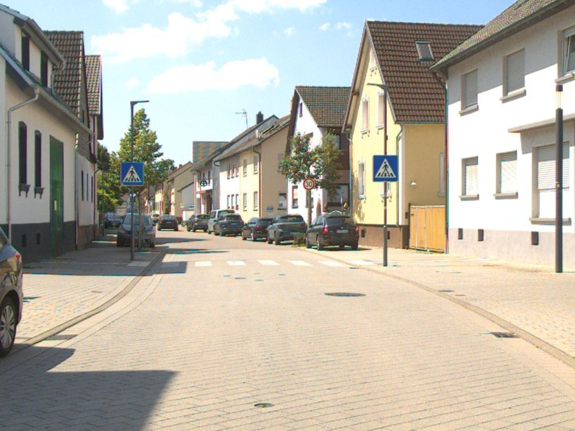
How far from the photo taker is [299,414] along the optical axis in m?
6.87

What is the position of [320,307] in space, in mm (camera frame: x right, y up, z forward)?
(527, -1385, 14692)

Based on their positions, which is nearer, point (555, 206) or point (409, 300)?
point (409, 300)

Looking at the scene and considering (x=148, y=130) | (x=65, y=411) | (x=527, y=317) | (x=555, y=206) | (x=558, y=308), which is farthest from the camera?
(x=148, y=130)

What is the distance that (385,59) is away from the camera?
41064 millimetres

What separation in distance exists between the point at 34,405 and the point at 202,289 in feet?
35.1

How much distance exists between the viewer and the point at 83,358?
10.1 m

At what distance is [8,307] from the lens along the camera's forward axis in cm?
1000

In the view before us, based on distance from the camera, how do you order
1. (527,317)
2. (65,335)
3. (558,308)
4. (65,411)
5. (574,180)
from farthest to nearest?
(574,180) → (558,308) → (527,317) → (65,335) → (65,411)

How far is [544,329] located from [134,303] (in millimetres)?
7355

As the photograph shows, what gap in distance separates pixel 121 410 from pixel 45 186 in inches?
957

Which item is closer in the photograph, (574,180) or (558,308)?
(558,308)

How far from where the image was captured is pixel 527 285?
18.3 m

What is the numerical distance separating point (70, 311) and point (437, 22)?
32.0 m

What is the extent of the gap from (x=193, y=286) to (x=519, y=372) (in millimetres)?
11066

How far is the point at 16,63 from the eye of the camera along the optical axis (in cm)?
2503

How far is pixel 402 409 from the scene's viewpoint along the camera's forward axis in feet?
23.4

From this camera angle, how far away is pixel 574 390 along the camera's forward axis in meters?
8.03

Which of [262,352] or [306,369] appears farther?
[262,352]

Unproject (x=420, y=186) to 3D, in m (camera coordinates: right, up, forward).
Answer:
(5.68, 1.16, 39.12)

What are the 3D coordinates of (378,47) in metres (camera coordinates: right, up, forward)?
(4.13, 7.24, 41.59)

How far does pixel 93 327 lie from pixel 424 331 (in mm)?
4523

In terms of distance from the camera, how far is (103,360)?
982 centimetres
